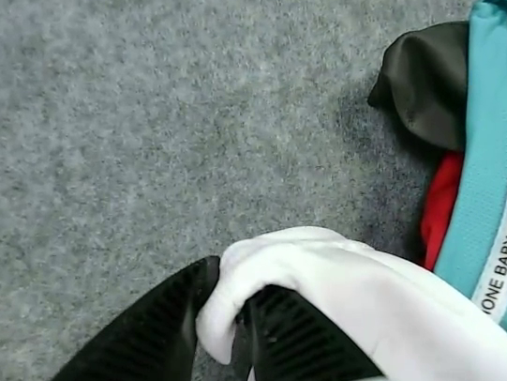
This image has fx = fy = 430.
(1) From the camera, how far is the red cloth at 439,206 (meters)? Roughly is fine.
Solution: It's 0.16 meters away.
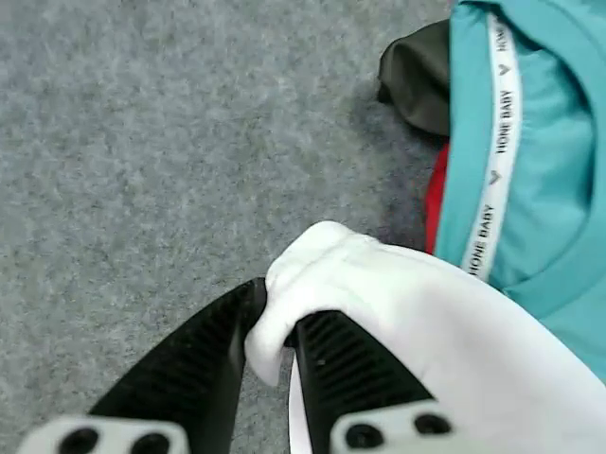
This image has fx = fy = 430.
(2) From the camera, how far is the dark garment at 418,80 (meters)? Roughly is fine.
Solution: It's 0.20 meters away.
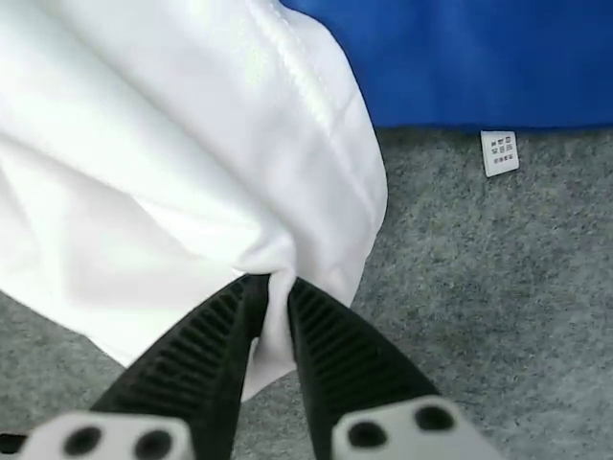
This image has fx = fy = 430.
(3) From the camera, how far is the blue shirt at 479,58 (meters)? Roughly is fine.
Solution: It's 0.15 meters away.
